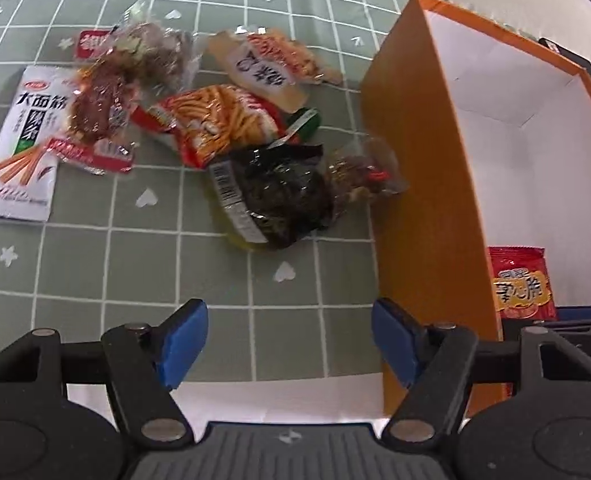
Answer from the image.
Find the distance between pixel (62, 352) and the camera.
Roughly 84 mm from the viewpoint.
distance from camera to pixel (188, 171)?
It's about 296 mm away.
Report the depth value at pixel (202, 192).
Depth: 293 mm.
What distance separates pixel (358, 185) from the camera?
288 mm or so.
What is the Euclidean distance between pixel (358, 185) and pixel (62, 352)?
My estimate is 235 mm.
